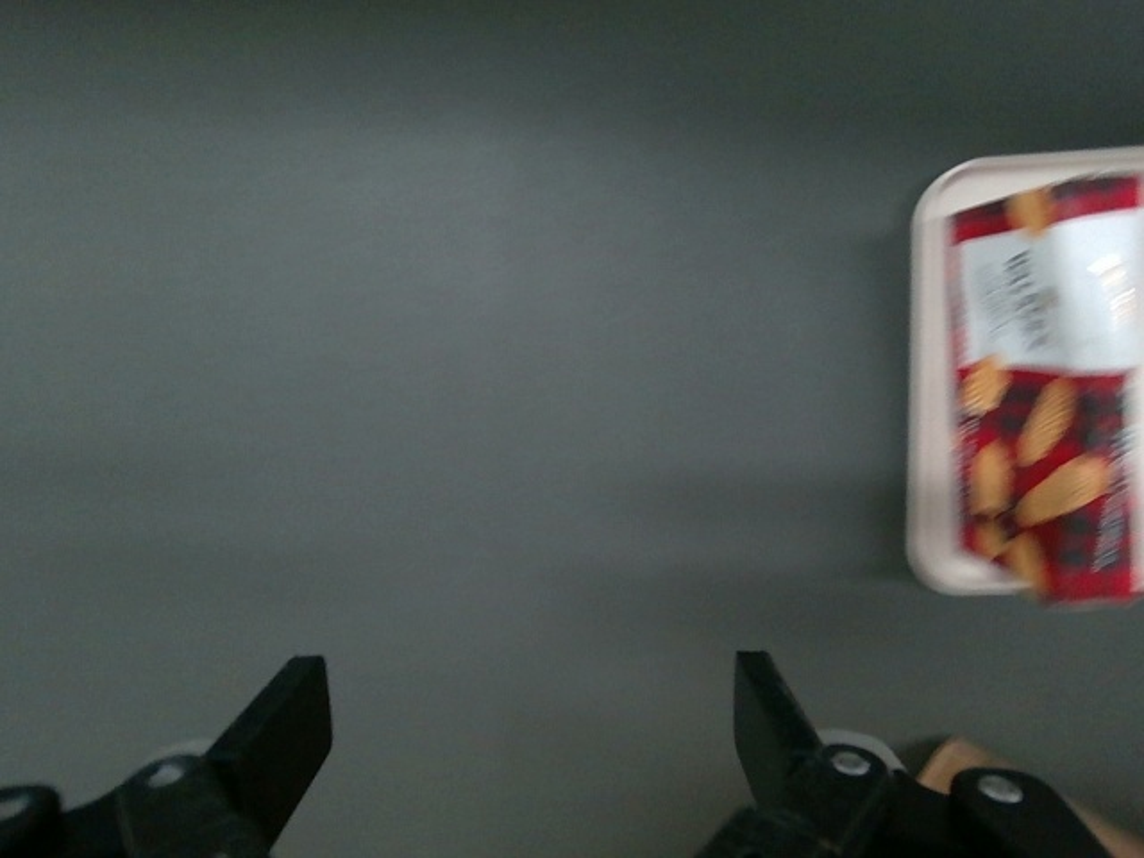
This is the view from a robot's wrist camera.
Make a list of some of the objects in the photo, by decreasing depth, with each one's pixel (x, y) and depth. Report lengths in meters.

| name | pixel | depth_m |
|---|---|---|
| white plastic tray | [935, 556] | 0.443 |
| red almond snack packet | [1046, 322] | 0.344 |

